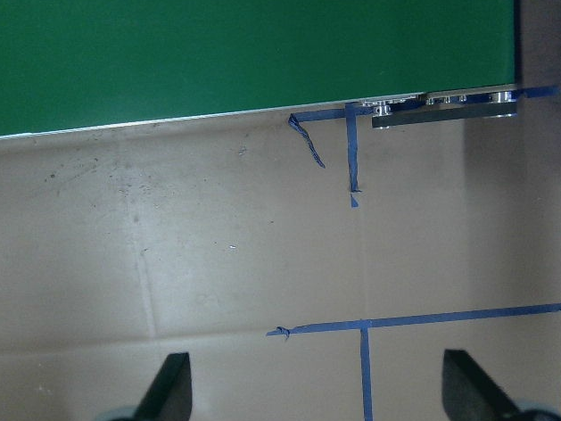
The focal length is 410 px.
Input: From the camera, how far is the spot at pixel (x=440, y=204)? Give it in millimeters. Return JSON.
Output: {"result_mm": 451}
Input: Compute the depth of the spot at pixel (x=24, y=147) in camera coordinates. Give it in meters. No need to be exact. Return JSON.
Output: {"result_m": 0.45}
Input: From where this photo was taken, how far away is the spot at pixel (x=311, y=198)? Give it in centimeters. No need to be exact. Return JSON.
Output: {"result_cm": 45}
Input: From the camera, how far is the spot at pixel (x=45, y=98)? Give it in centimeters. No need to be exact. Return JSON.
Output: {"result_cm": 37}
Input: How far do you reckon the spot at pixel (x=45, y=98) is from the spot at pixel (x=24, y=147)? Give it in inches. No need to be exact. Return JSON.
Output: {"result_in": 4}
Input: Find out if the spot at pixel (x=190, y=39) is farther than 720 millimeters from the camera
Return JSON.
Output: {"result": false}
